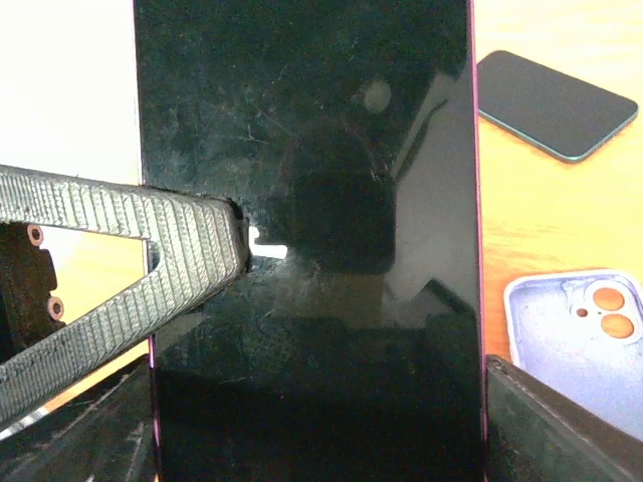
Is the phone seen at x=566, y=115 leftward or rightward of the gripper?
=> right
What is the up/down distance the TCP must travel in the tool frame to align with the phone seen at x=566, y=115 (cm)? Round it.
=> up: 2
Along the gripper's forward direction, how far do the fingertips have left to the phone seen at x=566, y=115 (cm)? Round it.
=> 26
